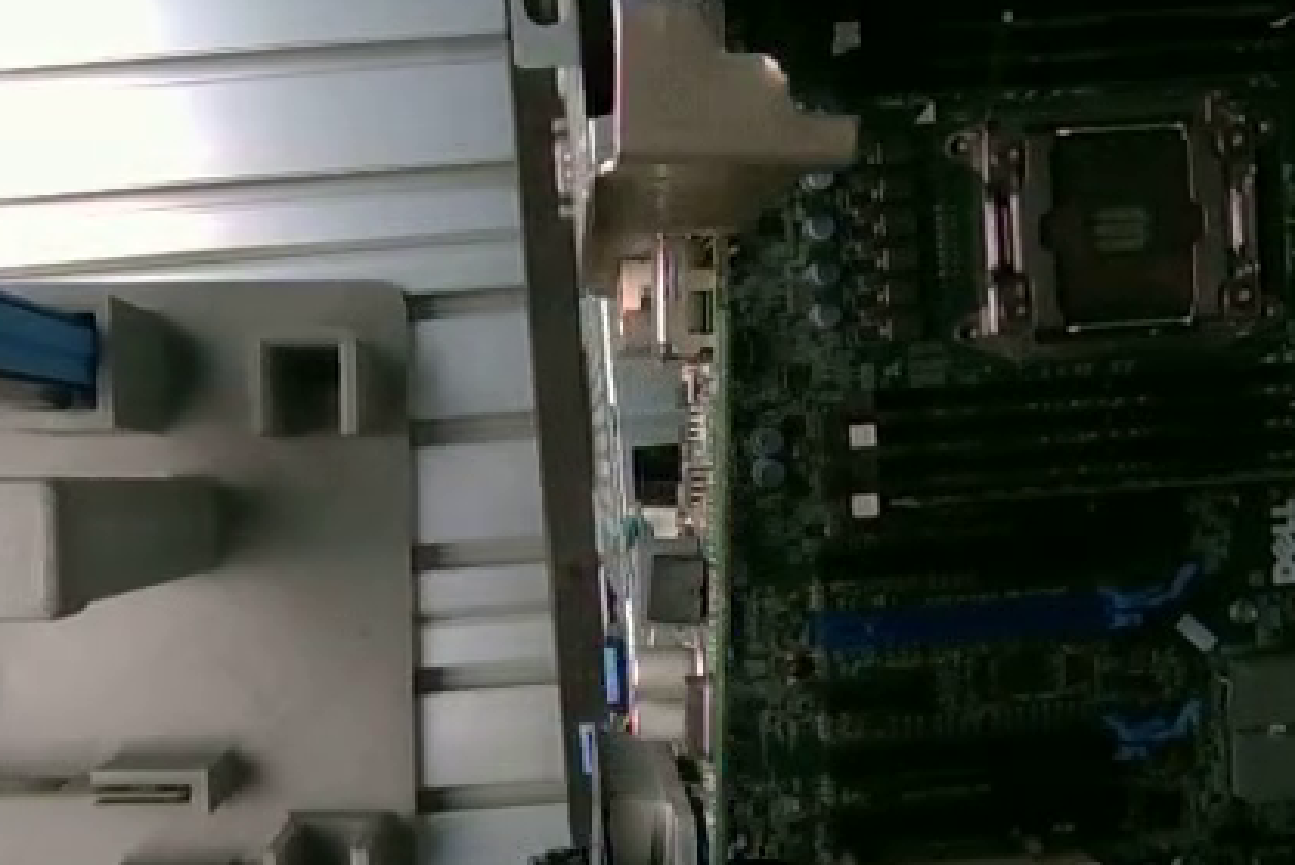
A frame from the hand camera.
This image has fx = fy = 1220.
If a grasp were aimed at the exact centre of this view, on which side of the processor socket at (1119,212) would the gripper close, left or right? -> left
If the image were mistakenly rotated 180 degrees, which side of centre would the motherboard at (1154,503) land on, left or right? -> left
